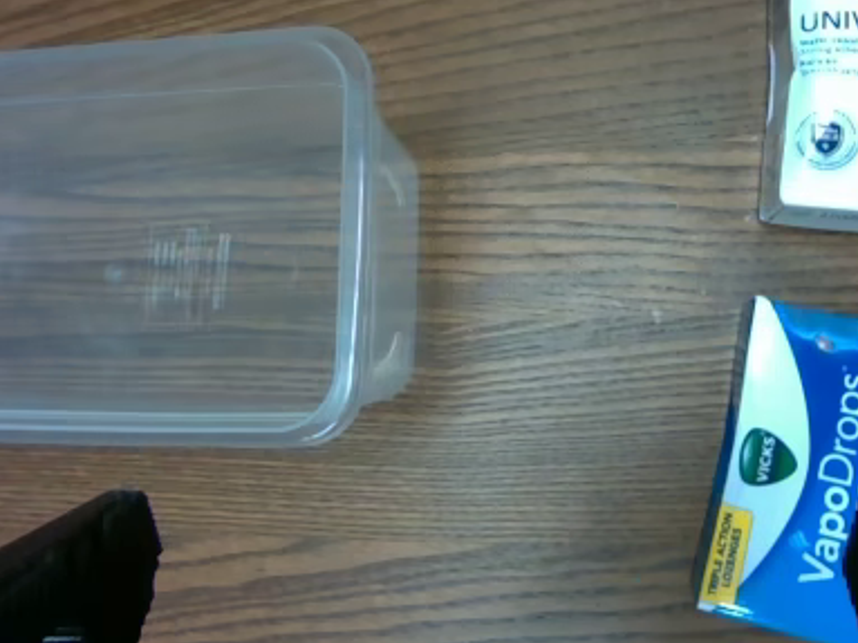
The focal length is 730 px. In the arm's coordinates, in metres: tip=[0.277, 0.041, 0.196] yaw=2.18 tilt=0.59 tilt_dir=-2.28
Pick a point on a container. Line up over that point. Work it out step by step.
Container: at (101, 222)
Where the gripper would land: (576, 421)
Error right in the image ≈ -0.228 m
Error up in the image ≈ 0.089 m
Image right, in the arm's axes = (cos(yaw), sin(yaw)) = (cos(2.18), sin(2.18)) = (-0.572, 0.820)
Image up, in the arm's axes = (-sin(yaw), cos(yaw)) = (-0.820, -0.572)
Move = error right × image right + error up × image up = -0.228 × (-0.572, 0.820) + 0.089 × (-0.820, -0.572) = (0.057, -0.238) m
Goal = tip + move = (0.277, 0.041) + (0.057, -0.238) = (0.334, -0.197) m
Distance to move = √(0.057² + (-0.238)²) = 0.245 m
Lined up before moving (within 0.02 m)? 0.245 ≥ 0.02, so no
